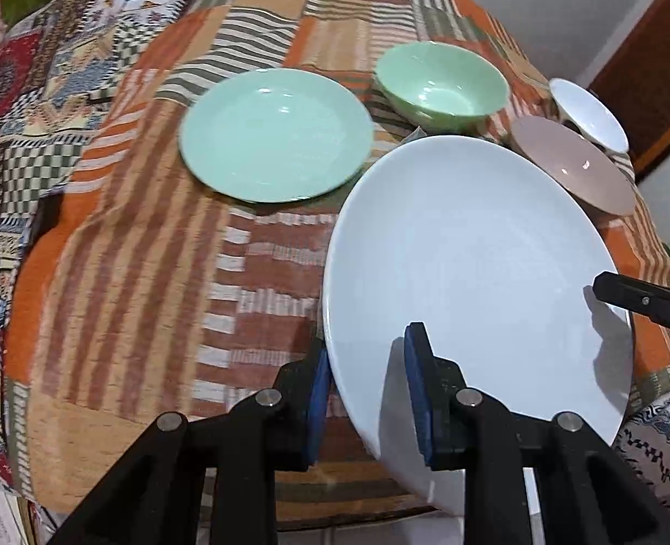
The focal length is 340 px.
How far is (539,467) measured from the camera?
2.47 inches

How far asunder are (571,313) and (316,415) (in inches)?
6.40

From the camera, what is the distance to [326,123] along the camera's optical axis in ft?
1.02

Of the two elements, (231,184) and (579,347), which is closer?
(579,347)

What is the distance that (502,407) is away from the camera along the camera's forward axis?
0.07 m

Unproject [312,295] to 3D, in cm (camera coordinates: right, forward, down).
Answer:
(-1.6, 23.6, 1.6)

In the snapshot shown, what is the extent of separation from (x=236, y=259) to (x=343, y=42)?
364mm

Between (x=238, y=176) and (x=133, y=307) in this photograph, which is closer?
(x=133, y=307)

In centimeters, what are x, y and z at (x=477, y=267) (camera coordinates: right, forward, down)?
(7.2, 15.9, -0.2)

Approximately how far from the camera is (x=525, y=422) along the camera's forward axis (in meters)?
0.07

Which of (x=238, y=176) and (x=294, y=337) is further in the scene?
(x=238, y=176)

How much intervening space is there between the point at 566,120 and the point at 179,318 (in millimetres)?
450

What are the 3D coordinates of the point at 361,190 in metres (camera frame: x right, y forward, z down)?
(0.010, 0.130, -0.032)

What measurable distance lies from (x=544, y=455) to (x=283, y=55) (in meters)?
0.47

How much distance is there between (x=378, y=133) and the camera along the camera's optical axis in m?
0.31

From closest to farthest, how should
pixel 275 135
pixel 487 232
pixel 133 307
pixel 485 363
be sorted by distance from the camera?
pixel 485 363 < pixel 487 232 < pixel 133 307 < pixel 275 135

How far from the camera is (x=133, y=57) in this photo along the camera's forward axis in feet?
1.13

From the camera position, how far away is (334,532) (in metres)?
0.16

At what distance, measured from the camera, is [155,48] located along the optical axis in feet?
1.13

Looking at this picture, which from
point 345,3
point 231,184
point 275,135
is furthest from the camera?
point 345,3

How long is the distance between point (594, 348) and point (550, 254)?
0.07 meters

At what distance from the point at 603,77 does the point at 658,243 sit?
212.7 cm

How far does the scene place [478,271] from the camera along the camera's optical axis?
15.8 cm
